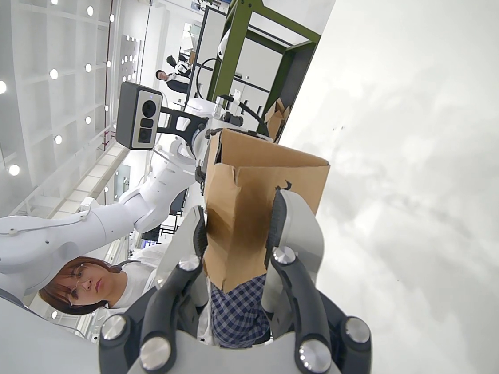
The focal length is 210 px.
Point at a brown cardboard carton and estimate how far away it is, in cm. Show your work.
Pixel: (239, 251)
Edge pixels: (229, 290), (273, 143)
Size in pixels = sqrt((273 - 229)^2 + (290 - 143)^2) = 153 px
True size ≈ 9.9 cm
Depth = focal length * true size / size in pixels = 210 * 9.9 / 153 = 13.6 cm
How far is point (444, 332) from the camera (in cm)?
18.8
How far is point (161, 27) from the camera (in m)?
5.081
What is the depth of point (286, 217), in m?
0.097
